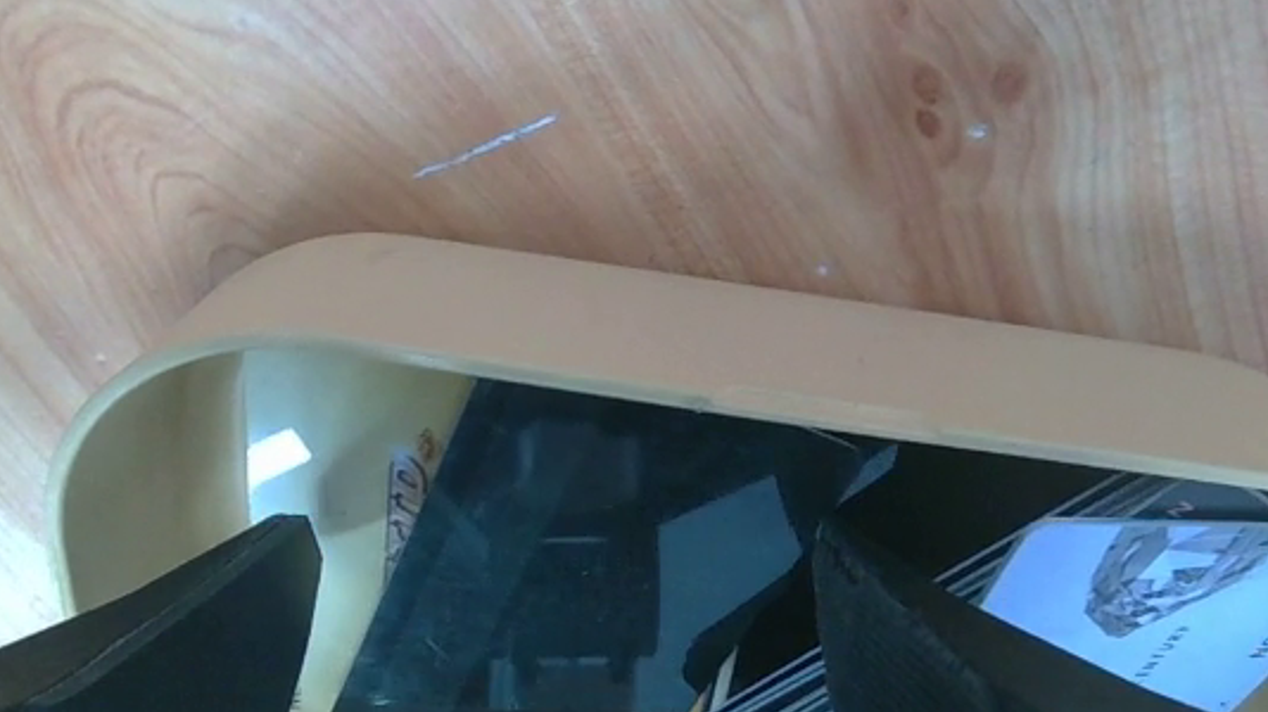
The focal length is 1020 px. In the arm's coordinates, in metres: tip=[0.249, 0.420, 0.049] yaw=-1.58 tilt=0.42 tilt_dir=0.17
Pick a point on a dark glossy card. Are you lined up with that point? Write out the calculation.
Dark glossy card: at (620, 516)
Going straight down, the gripper lands at: (554, 531)
Gap right in the picture ≈ 0.009 m
Gap up in the picture ≈ 0.003 m
Picture right, in the arm's axes = (cos(yaw), sin(yaw)) = (cos(-1.58), sin(-1.58)) = (-0.009, -1.000)
Picture up, in the arm's axes = (-sin(yaw), cos(yaw)) = (1.000, -0.009)
Move = gap right × picture right + gap up × picture up = 0.009 × (-0.009, -1.000) + 0.003 × (1.000, -0.009) = (0.003, -0.009) m
Target = tip + move = (0.249, 0.420) + (0.003, -0.009) = (0.252, 0.411) m
Length of the move = √(0.003² + (-0.009)²) = 0.009 m
Lined up (within 0.02 m)? 0.009 < 0.02, so yes
